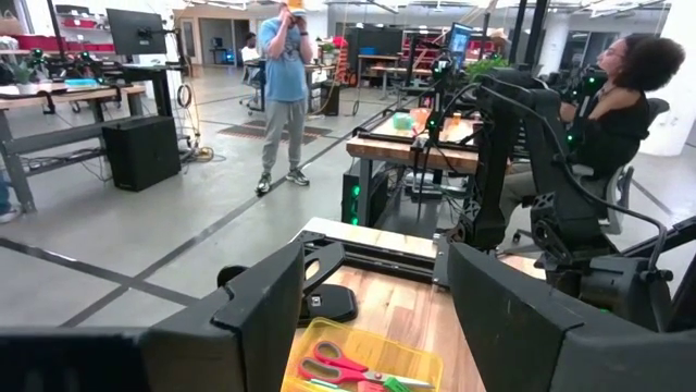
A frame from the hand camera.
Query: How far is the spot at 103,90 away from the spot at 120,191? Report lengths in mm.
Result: Around 895 mm.
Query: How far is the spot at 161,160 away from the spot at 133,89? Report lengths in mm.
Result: Around 746 mm.
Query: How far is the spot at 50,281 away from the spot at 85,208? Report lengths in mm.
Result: Around 1053 mm.
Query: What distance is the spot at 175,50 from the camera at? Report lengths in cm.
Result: Its depth is about 388.5 cm.
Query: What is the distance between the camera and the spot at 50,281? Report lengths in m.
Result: About 2.035 m from the camera.
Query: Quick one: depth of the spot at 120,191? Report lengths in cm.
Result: Roughly 324.6 cm.
